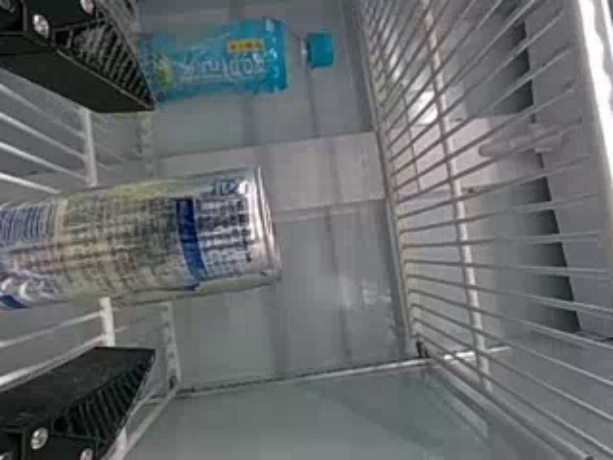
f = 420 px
Of point (246,169) and point (399,340), the one nearer the lens is point (246,169).
The estimated depth of point (110,198) from the camera is 18.6 cm.
Along the camera's viewing axis, point (502,248) is 51.1 cm out.
Of point (161,186) and point (451,414), the camera is closer to point (161,186).
Point (399,127) appears at a camera distance of 47.0 cm.
